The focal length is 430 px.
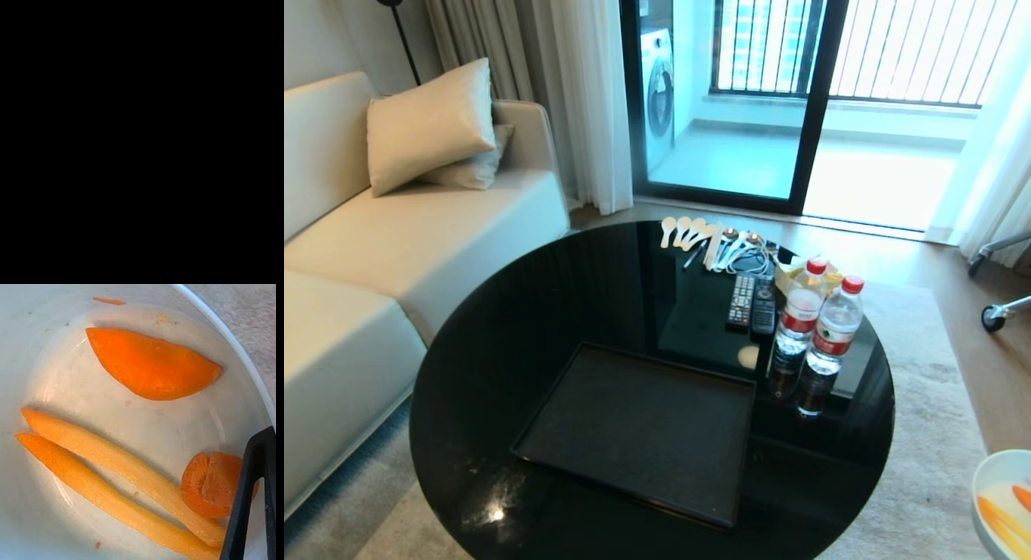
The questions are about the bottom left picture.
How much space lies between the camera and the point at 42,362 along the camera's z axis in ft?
0.536

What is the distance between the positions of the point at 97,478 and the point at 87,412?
2.5cm

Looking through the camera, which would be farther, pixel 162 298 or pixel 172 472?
pixel 172 472

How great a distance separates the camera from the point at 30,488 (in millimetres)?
173

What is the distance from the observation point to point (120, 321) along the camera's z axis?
149mm

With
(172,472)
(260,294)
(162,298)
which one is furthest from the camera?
(260,294)

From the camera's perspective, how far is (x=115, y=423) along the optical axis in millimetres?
163

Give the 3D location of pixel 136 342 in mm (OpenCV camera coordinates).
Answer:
(0, -26, 147)

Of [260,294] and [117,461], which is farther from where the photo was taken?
[260,294]

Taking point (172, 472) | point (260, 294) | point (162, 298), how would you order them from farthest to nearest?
point (260, 294) > point (172, 472) > point (162, 298)

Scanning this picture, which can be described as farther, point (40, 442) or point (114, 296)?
point (40, 442)

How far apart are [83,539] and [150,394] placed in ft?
0.212

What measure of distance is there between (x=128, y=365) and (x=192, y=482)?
4.4 cm

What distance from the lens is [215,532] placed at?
0.147 meters

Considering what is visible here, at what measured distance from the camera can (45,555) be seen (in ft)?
0.537

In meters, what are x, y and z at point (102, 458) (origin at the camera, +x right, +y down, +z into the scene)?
(-0.012, 0.013, 0.160)

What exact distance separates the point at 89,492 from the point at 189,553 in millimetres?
43

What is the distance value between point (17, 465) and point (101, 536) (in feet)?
0.132

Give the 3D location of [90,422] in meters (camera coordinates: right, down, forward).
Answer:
(-0.016, 0.000, 0.166)

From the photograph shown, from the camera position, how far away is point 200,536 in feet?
0.487

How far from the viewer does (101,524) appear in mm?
172

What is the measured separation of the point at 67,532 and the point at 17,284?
3.53 inches

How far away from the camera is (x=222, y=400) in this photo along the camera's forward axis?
0.144m
